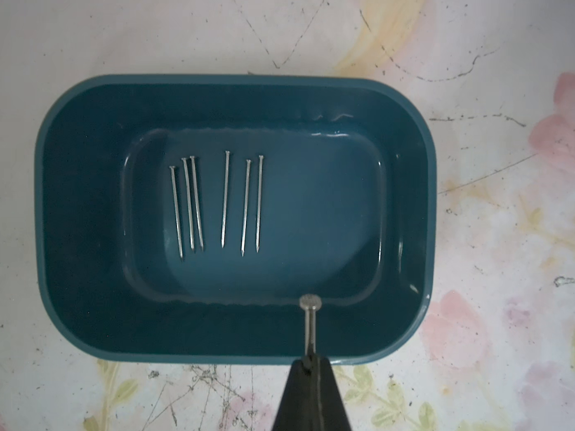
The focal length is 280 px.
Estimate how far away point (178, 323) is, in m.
0.206
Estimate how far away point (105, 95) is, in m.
0.174
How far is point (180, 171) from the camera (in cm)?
23.0
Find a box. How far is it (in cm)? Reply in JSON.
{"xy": [81, 199], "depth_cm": 19.3}
